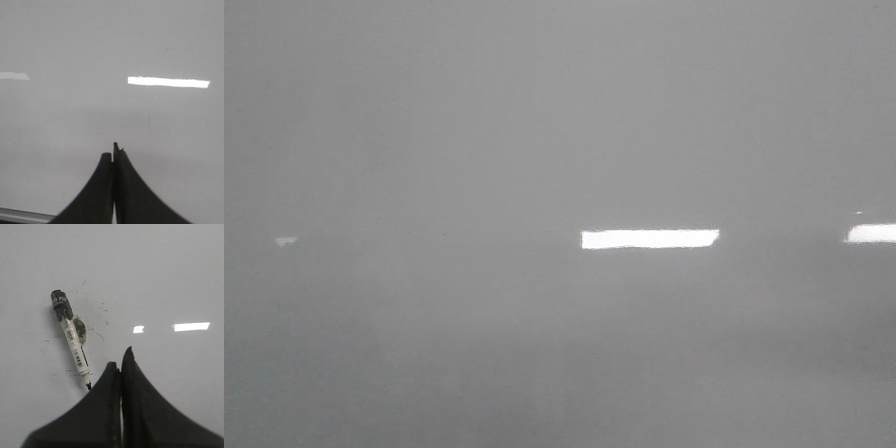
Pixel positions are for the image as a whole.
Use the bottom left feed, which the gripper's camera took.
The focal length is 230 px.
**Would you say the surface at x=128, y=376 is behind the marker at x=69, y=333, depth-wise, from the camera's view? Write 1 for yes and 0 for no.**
0

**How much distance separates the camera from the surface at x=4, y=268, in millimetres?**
Approximately 335 mm.

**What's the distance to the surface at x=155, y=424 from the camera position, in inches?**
Approximately 2.6 in.

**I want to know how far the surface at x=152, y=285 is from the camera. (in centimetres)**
Approximately 32.9 cm.

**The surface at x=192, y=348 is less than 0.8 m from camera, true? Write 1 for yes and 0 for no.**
1

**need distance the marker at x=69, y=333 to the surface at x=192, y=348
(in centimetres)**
Approximately 16.9 cm.

